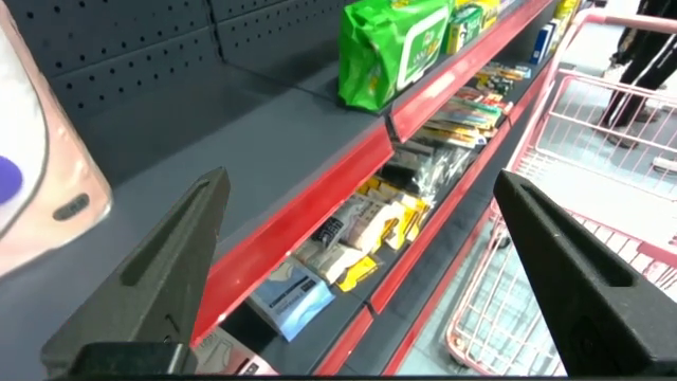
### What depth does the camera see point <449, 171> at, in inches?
The camera is 36.9 in from point <449, 171>.

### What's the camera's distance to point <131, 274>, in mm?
Depth: 84 mm.

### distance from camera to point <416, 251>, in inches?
I'd say 31.7 in.

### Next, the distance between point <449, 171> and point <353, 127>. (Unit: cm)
It's about 61.8 cm.

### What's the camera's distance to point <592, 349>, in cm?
That's 7.8 cm.

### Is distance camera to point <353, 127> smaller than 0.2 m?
no

